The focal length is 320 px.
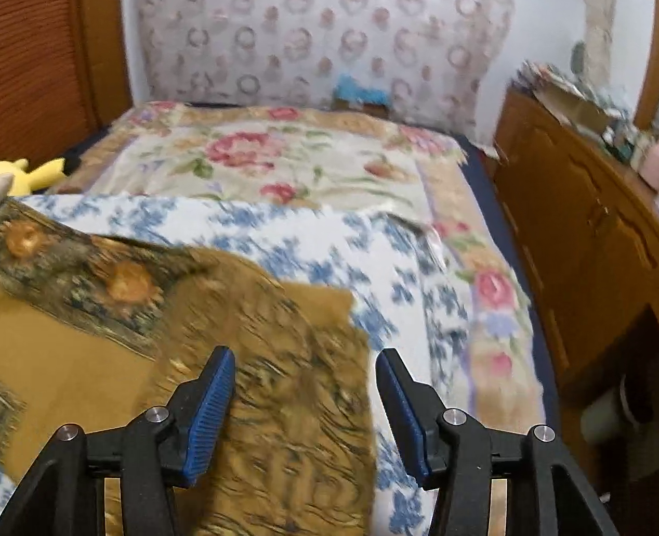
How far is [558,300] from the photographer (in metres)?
1.05

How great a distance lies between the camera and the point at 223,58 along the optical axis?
159.5 cm

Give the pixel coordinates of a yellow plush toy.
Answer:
(13, 168)

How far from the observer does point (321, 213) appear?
0.28 meters

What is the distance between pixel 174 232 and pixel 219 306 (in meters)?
0.15

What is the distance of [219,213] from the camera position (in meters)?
0.27

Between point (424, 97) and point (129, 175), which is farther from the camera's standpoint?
point (424, 97)

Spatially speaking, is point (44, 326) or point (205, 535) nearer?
point (205, 535)

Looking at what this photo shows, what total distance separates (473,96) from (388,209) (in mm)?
1400

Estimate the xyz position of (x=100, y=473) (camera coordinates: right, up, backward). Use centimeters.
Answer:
(-5.3, -4.9, -4.9)

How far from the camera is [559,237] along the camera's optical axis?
108.5 cm

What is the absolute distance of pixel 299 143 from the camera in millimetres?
1009

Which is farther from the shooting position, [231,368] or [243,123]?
[243,123]

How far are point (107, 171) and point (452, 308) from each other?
99.8 centimetres

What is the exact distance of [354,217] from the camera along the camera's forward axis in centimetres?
28.0

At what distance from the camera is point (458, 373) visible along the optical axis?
1.542 ft

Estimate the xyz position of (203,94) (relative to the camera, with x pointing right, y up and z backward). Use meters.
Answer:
(-0.802, 1.143, -1.769)

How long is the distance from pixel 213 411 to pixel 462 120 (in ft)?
6.72
